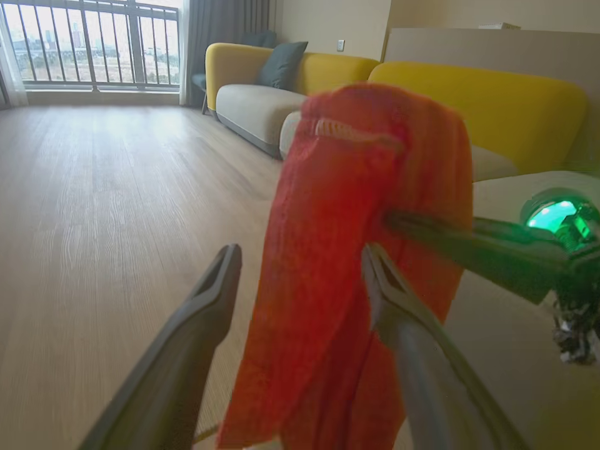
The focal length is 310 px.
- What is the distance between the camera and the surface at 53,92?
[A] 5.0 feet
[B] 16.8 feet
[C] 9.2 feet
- C
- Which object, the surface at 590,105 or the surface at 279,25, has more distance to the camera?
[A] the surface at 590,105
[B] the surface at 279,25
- B
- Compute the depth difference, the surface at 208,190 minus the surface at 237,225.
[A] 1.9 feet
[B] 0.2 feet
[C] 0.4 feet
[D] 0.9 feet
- D
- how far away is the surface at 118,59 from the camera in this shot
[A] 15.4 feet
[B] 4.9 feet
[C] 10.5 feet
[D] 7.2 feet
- C
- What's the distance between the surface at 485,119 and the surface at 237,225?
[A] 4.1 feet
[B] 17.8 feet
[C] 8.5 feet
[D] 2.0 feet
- A
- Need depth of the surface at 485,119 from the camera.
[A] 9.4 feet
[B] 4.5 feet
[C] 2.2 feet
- B
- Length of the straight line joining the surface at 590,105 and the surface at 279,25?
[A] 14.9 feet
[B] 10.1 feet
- B
